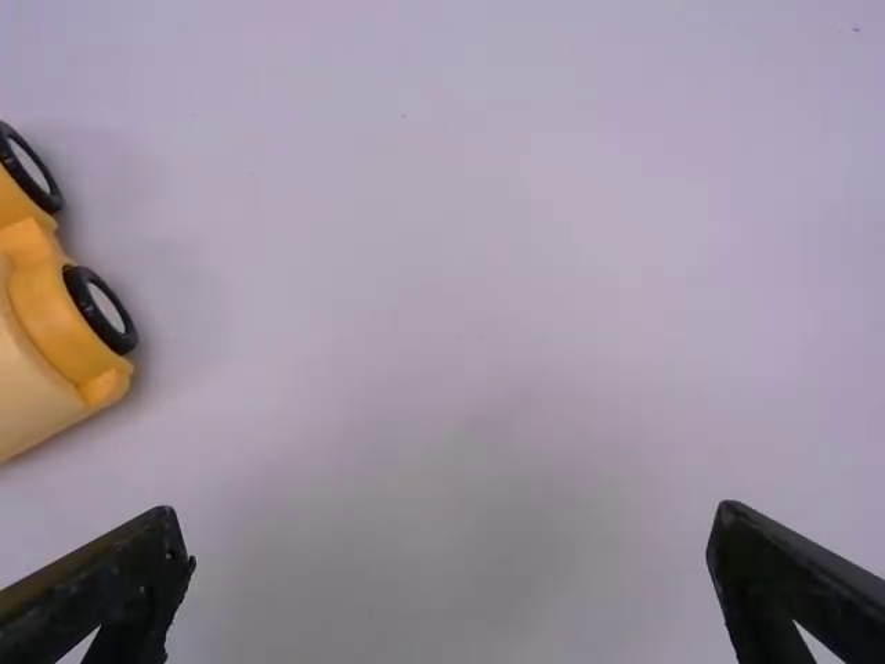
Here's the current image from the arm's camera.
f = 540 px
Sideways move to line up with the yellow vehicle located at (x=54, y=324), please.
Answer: 9.4 centimeters left
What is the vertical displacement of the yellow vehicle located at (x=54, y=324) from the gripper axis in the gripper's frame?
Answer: 2.0 centimeters up
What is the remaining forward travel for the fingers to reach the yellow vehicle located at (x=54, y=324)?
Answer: 4.7 centimeters
